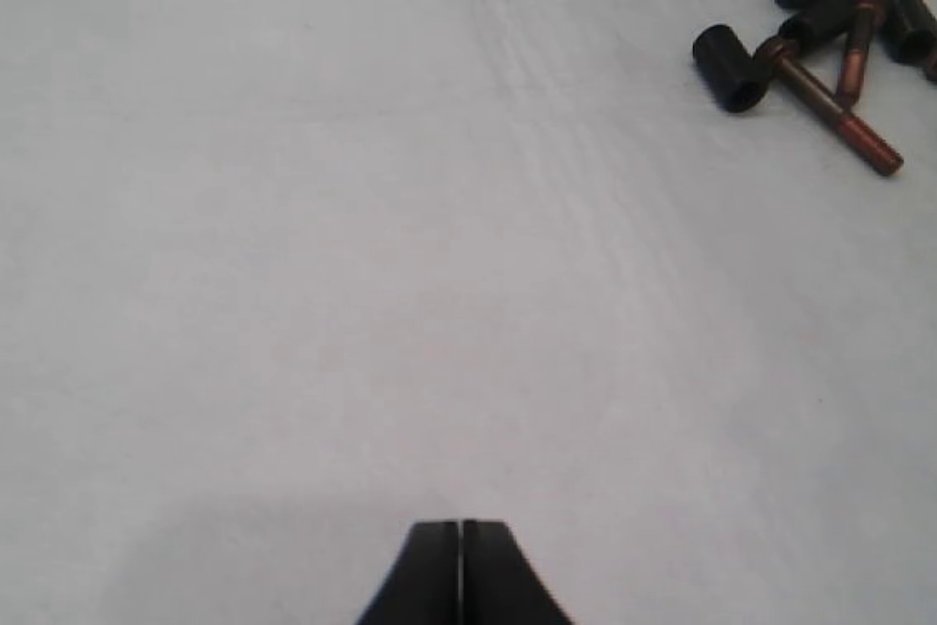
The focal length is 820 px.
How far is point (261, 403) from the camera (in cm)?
23.6
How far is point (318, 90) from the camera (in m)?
0.317
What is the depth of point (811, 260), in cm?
29.1
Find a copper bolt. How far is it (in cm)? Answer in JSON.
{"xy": [776, 54], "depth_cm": 33.5}
